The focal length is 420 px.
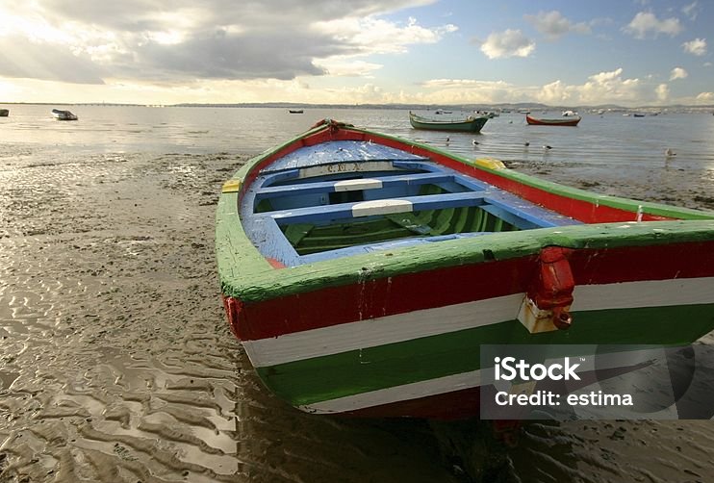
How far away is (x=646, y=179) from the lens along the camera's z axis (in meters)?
17.2

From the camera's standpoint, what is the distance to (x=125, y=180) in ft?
56.2

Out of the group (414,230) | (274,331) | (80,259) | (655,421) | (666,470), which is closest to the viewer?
(274,331)

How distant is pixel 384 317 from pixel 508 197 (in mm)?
3200

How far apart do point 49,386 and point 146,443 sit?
1.56 meters

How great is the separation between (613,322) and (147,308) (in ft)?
19.0

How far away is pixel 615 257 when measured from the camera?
2243 mm

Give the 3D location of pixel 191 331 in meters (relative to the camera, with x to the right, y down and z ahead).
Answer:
(-2.11, 1.17, 5.43)

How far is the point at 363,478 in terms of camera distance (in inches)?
121

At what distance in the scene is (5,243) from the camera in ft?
29.5

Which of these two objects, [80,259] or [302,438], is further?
[80,259]

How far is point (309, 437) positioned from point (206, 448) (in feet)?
2.81

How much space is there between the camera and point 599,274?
230cm

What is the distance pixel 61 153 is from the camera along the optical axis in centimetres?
2670

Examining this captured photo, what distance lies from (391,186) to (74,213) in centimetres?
953

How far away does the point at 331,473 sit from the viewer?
3.14 metres

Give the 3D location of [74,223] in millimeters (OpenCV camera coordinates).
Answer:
(-6753, -384, 10583)

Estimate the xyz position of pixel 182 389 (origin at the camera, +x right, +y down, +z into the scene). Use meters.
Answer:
(-1.77, 1.52, 4.28)

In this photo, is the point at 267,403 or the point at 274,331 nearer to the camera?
the point at 274,331

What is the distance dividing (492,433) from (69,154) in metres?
30.0

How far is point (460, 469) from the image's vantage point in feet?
10.0

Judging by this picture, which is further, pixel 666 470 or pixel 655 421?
pixel 655 421

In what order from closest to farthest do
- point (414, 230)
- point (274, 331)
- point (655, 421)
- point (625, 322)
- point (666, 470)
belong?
point (274, 331), point (625, 322), point (666, 470), point (655, 421), point (414, 230)
